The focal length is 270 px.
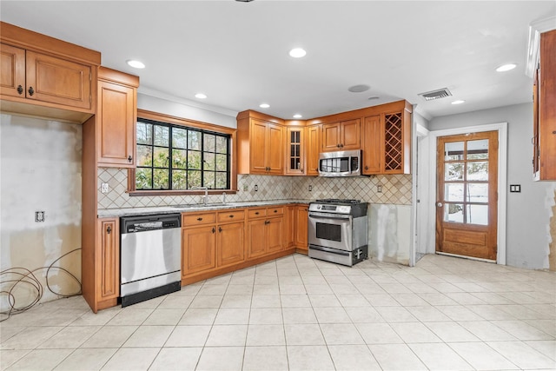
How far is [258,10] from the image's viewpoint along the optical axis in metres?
1.91

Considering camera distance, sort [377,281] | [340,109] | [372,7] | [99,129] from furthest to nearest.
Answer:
[340,109]
[377,281]
[99,129]
[372,7]

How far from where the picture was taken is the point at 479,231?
14.6 feet

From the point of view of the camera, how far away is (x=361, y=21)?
2.03 meters

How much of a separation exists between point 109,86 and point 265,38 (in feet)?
5.82

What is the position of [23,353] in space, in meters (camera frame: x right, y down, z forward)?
(-1.85, 1.22, 1.97)

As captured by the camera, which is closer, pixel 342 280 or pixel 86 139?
pixel 86 139

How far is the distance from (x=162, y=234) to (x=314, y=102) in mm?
2728

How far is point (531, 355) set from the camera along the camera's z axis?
6.45ft

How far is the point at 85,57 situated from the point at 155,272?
7.23 feet

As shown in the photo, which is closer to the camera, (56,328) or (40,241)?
(56,328)

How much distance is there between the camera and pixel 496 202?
14.1 feet

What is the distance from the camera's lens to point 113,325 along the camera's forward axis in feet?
7.79

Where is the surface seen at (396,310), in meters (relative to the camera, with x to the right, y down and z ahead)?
(1.17, 1.23, 2.67)

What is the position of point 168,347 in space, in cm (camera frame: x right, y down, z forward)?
(-82, 122, 205)

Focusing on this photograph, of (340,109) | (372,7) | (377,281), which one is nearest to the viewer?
(372,7)

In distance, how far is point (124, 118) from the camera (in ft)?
9.65

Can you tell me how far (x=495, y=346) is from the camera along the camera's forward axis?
2080 mm

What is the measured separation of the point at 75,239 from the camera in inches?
118

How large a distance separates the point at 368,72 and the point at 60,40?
2917 mm

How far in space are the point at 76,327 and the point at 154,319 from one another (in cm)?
61

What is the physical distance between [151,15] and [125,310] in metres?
2.62

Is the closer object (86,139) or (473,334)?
(473,334)
